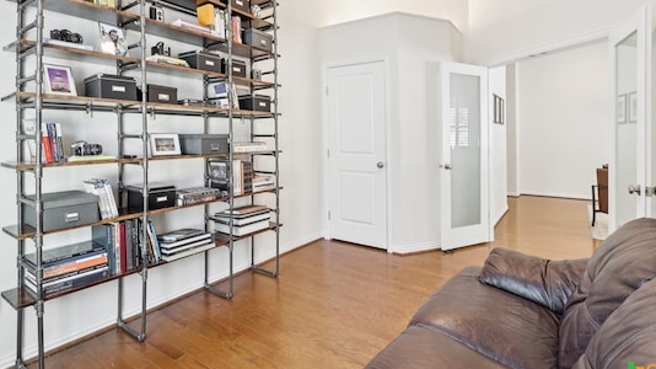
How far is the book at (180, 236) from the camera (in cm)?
259.8
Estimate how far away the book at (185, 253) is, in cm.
255.1
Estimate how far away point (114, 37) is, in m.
2.254
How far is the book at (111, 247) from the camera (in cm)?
217.6
